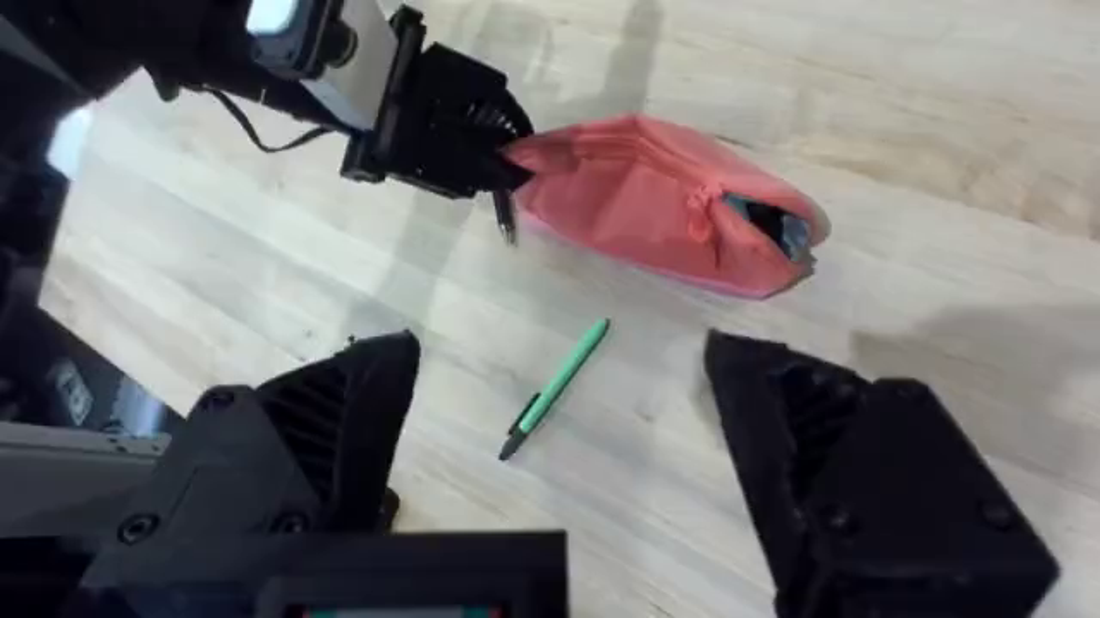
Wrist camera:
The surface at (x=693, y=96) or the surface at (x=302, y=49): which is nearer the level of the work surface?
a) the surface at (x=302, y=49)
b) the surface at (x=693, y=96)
b
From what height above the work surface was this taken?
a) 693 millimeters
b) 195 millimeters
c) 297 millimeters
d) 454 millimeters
d
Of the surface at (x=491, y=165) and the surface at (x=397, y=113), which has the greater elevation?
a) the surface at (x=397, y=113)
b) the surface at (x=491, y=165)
a
